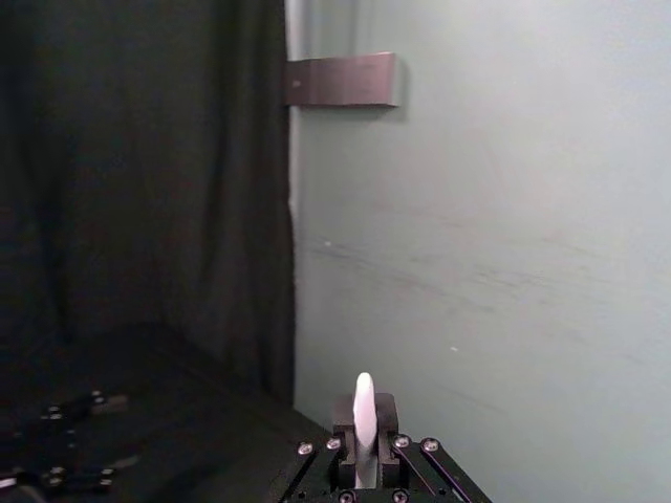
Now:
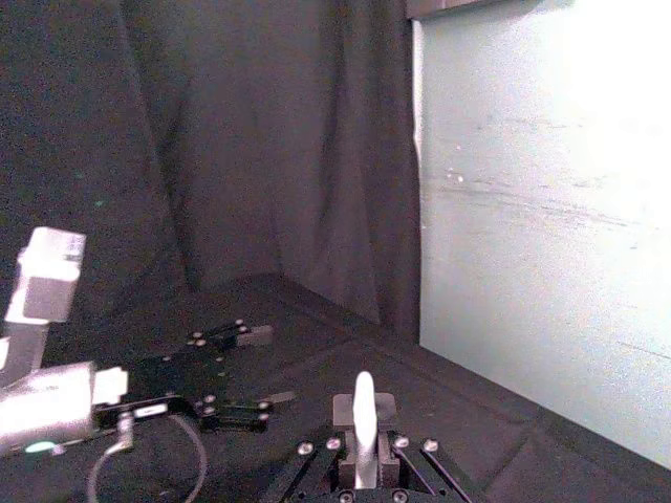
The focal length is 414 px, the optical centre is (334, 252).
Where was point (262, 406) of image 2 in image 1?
[106, 472]
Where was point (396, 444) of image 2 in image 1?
on the gripper
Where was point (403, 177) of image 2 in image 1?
[280, 238]
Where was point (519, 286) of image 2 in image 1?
[373, 338]
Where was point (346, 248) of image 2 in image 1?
[227, 298]
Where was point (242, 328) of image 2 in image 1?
[98, 399]
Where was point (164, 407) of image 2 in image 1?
[12, 481]
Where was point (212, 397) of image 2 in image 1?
[59, 469]
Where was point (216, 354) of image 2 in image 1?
[68, 426]
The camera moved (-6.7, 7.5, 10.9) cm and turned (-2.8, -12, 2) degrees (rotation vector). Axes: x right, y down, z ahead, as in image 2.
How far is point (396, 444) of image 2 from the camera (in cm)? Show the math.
Match in image 1: it moves with the camera, so can't triangulate
Depth by eye ~ 13.4 cm
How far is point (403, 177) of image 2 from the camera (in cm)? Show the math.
Match in image 1: (280, 238)
Lens distortion: small
With the camera's turn undone = (280, 238) rotated by (2.8, 12, -2) degrees = (366, 218)
Parallax in y = 218 - 177 = 41 px
Pixels from centre = 218 - 252 = -34 px
Depth = (focal length * move down - pixels from centre * move ahead) / parallax = (414 * 7.5 - (-34) * 10.9) / 41 = (3105 - (-370.6)) / 41 = 3475.6 / 41 = 84.8 cm
